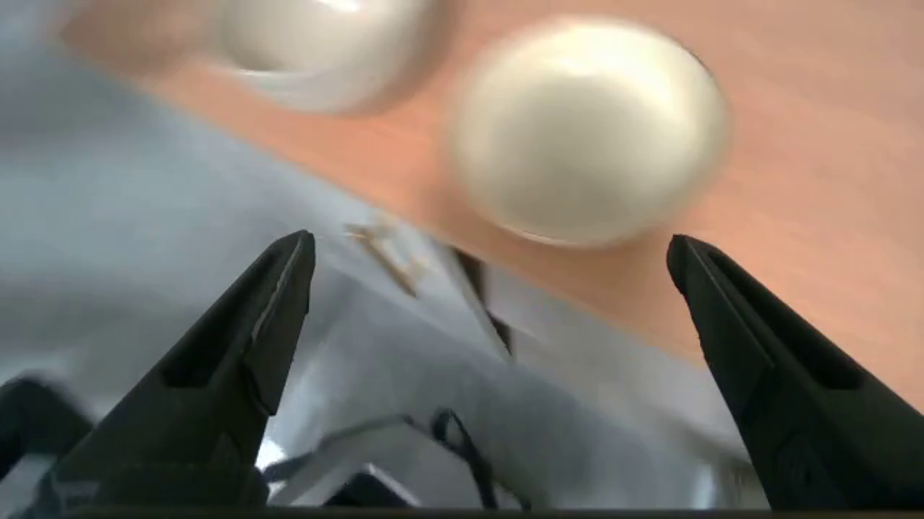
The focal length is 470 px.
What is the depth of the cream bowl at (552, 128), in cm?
26.9
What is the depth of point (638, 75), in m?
0.27
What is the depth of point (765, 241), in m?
0.23
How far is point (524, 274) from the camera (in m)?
0.25
